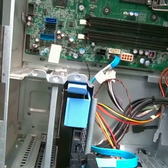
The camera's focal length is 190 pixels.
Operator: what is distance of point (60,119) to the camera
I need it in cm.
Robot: 17.1 centimeters
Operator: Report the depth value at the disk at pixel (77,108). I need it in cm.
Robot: 16.7 centimeters
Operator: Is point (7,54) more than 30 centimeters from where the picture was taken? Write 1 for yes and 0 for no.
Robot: 0
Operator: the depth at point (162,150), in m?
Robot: 0.328 meters
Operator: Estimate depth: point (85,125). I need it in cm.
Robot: 17.0 centimeters
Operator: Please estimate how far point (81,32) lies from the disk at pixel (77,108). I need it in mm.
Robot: 163 millimeters
